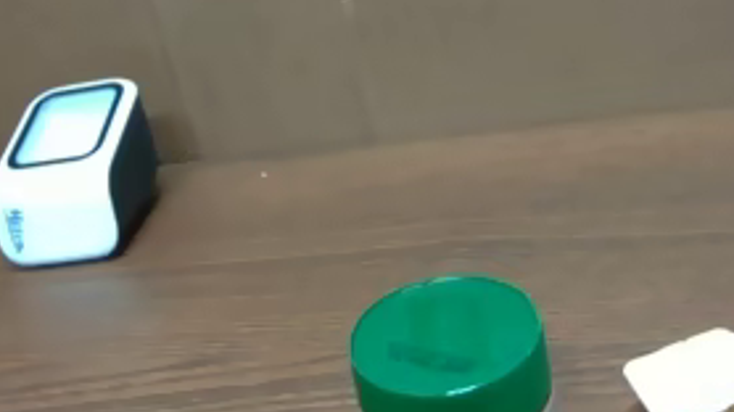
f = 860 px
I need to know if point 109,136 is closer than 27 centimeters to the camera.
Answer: no
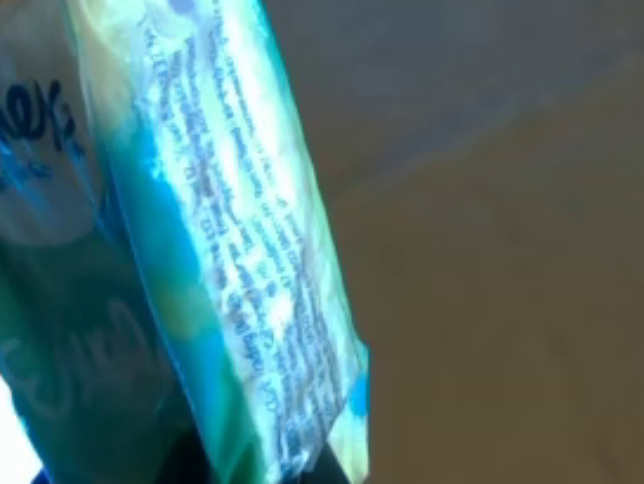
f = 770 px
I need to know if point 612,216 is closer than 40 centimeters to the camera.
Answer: yes
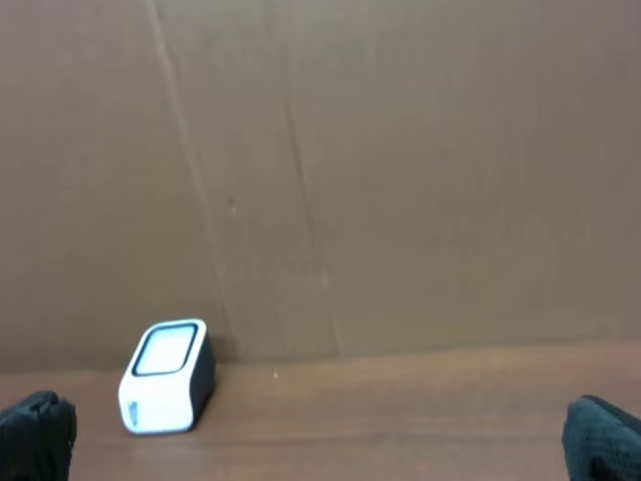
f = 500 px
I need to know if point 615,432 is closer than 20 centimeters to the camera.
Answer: yes
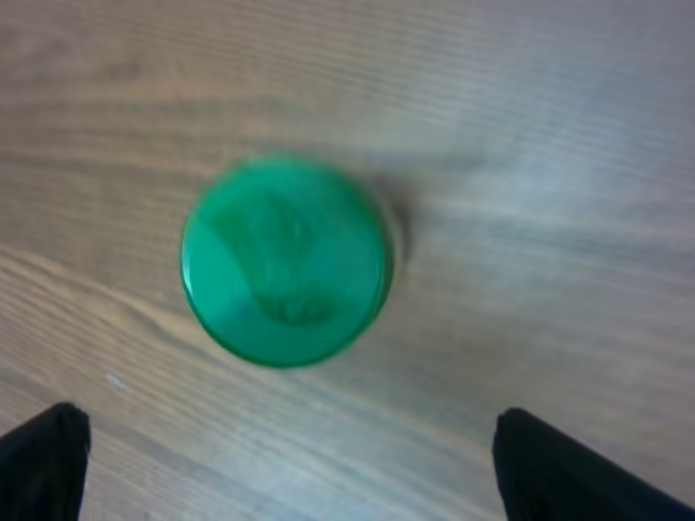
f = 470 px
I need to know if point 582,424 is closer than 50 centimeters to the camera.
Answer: yes
